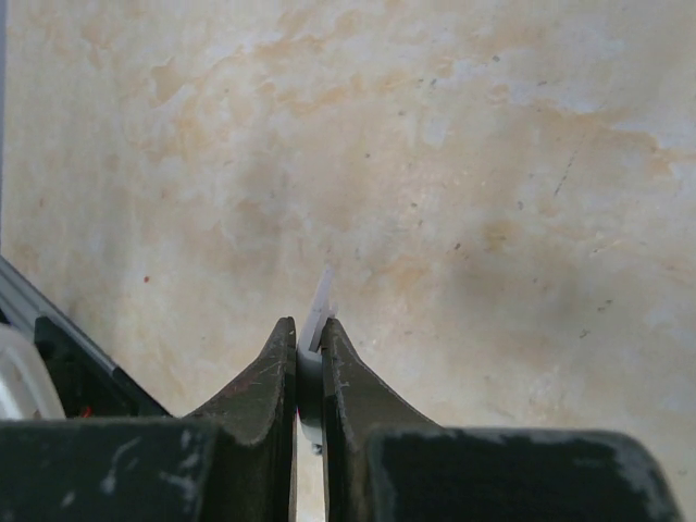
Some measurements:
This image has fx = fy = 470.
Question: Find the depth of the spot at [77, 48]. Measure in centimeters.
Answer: About 40.4 centimeters.

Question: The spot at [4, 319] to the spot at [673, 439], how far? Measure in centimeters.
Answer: roughly 67.3 centimeters

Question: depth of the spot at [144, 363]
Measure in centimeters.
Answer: The spot at [144, 363] sits about 37.6 centimeters away.

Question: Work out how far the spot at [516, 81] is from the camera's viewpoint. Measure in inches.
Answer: I'd say 7.5 inches.

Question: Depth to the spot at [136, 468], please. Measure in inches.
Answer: 1.2 inches from the camera.

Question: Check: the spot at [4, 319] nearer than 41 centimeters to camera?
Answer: No

